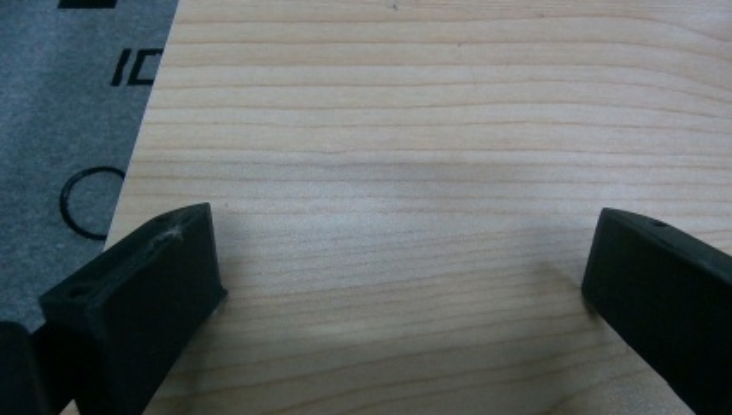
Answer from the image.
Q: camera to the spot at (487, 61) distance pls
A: 134mm
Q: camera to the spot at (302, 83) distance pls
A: 130mm
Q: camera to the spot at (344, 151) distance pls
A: 120mm
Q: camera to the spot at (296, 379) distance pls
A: 96mm
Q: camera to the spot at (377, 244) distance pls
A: 108mm
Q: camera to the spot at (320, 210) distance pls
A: 112mm
